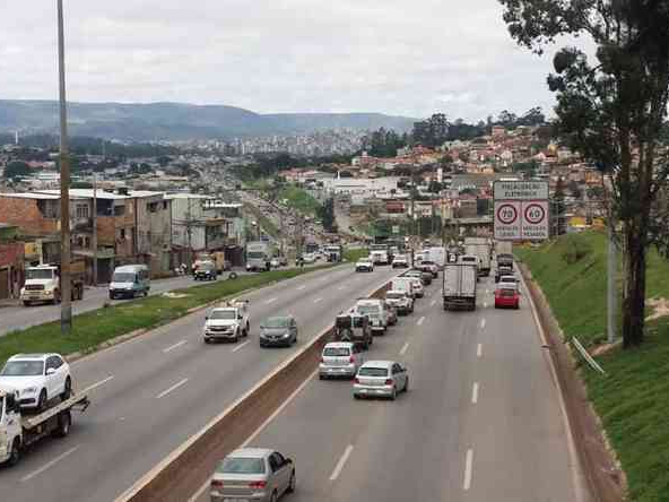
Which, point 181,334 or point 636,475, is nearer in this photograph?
point 636,475

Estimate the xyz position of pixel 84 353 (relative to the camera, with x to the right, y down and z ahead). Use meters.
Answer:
(-9.82, 4.01, 43.27)

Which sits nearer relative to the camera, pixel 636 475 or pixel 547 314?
pixel 636 475

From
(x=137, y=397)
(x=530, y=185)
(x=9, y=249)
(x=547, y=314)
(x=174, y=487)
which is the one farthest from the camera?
(x=9, y=249)

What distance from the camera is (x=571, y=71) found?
3662cm

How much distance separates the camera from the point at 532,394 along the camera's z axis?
116 feet

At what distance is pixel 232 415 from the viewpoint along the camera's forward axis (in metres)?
28.6

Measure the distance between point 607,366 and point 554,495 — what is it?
546 inches

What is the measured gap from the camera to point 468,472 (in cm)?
2449

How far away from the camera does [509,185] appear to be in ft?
160

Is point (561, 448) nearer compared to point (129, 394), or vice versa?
point (561, 448)

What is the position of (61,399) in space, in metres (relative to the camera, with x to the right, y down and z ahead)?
(-7.31, 3.98, 29.54)

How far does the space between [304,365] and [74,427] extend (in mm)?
13052

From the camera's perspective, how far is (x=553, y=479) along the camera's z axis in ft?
78.7

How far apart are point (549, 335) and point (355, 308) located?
9.02 m

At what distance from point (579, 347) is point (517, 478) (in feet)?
54.0

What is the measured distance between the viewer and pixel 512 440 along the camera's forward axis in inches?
1109

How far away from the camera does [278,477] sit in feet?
70.1

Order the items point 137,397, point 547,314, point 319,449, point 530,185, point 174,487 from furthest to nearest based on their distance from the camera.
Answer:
point 547,314 → point 530,185 → point 137,397 → point 319,449 → point 174,487

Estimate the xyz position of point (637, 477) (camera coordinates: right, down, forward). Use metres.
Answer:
(6.10, 4.56, 22.28)

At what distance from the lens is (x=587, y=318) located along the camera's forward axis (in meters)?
50.2

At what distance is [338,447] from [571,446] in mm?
5798

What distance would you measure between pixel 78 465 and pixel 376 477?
6.62 metres
